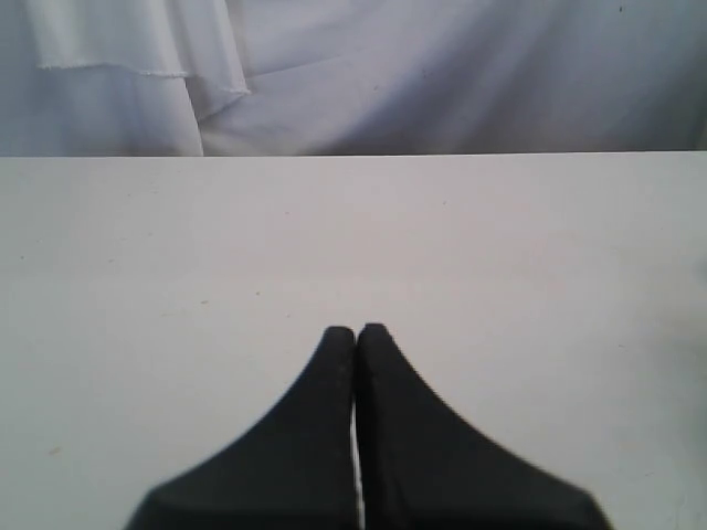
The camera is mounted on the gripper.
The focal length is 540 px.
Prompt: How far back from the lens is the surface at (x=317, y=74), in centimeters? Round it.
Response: The surface at (x=317, y=74) sits about 85 cm away.

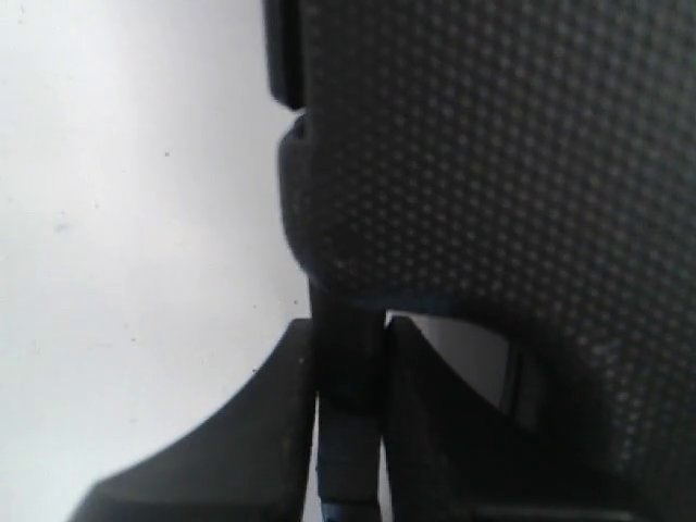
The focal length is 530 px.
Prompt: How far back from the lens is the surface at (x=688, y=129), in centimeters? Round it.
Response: The surface at (x=688, y=129) sits about 5 cm away.

